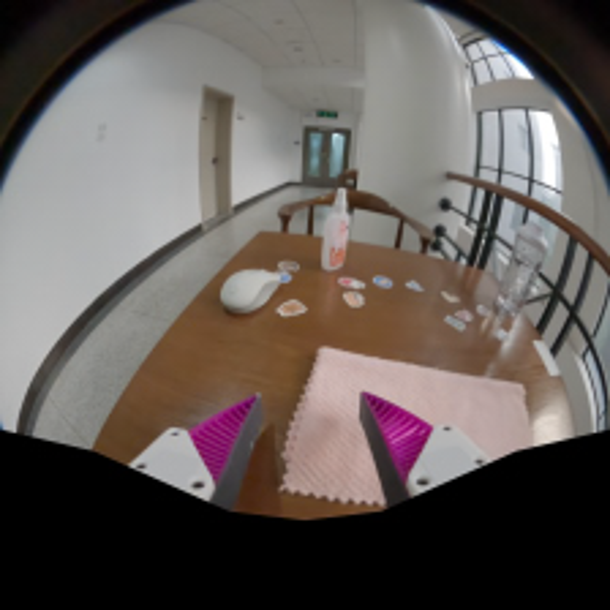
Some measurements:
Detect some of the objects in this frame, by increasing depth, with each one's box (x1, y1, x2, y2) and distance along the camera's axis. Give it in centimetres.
1. pink cloth: [280, 349, 534, 507], 16.9 cm
2. white computer mouse: [221, 270, 280, 313], 31.4 cm
3. small sticker: [278, 300, 308, 316], 34.1 cm
4. small sticker: [343, 291, 365, 308], 37.5 cm
5. clear plastic bottle: [321, 188, 349, 270], 39.8 cm
6. small sticker: [373, 275, 392, 289], 42.8 cm
7. wooden chair: [278, 191, 436, 253], 105.7 cm

